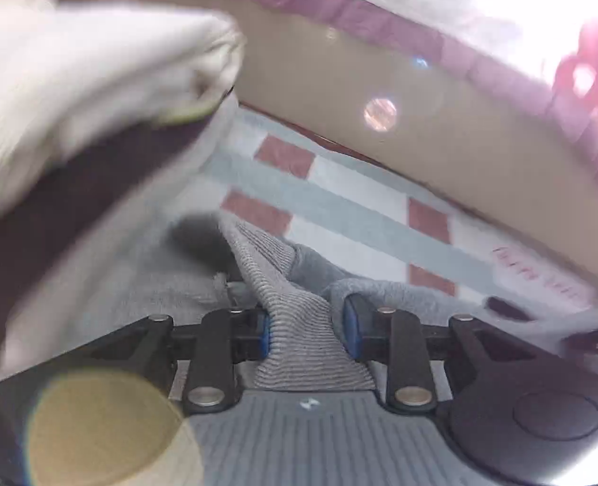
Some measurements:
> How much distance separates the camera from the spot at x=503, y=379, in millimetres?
64mm
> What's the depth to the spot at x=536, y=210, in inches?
18.2in
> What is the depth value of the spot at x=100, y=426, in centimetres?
5.1cm
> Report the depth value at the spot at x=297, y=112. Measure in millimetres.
478mm
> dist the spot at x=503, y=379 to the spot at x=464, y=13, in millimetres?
431mm
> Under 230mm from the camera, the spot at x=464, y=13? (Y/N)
N
